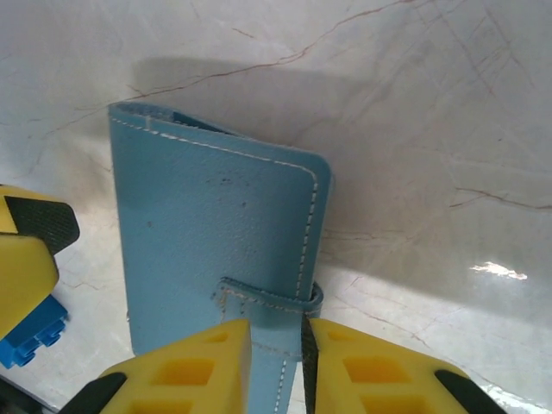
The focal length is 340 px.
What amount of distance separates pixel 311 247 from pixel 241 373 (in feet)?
0.11

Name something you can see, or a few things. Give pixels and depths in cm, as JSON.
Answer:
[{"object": "card holder", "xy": [208, 234], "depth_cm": 9.4}, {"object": "strap", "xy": [263, 297], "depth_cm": 9.4}]

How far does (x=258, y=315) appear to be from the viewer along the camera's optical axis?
0.10m

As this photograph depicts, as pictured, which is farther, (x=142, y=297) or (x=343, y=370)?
(x=142, y=297)

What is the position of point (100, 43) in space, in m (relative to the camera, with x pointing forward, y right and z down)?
(0.116, -0.059, -0.057)

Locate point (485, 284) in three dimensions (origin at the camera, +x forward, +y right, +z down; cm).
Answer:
(9.2, 5.8, 2.1)

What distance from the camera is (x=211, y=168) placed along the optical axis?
0.09 meters

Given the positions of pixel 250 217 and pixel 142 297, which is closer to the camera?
pixel 250 217

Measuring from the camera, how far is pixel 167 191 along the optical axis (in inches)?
3.74

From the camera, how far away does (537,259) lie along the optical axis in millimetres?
84

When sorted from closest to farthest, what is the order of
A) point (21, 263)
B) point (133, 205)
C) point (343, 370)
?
point (343, 370)
point (21, 263)
point (133, 205)

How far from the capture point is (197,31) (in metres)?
0.10

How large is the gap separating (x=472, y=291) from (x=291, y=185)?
6.1 centimetres

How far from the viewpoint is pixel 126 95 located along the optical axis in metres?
0.12

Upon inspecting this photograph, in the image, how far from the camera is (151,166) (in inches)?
3.72

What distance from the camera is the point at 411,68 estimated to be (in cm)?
8.0

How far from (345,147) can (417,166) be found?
2.0 cm

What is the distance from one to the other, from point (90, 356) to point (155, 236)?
0.532ft
